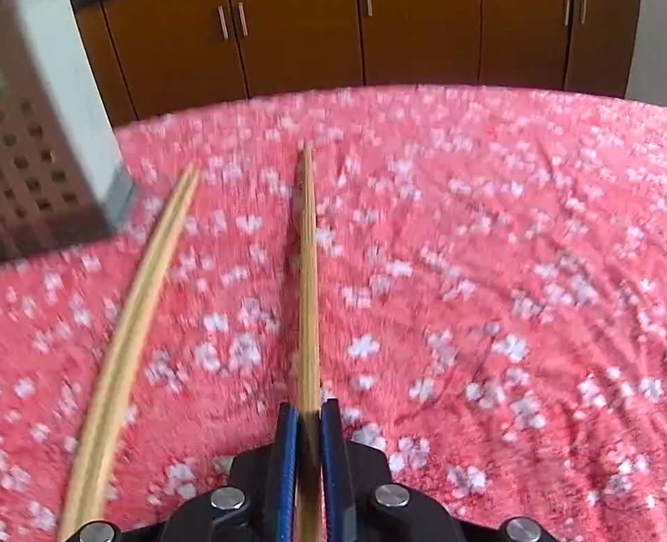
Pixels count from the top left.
The spot at pixel (166, 25) appears at a camera distance of 41.4 inches.
Measured point to point, the spot at pixel (345, 126) and the spot at pixel (166, 25) are 44.2 inches apart.
As for the spot at pixel (169, 415) and the spot at pixel (463, 289), the farther away is the spot at pixel (463, 289).
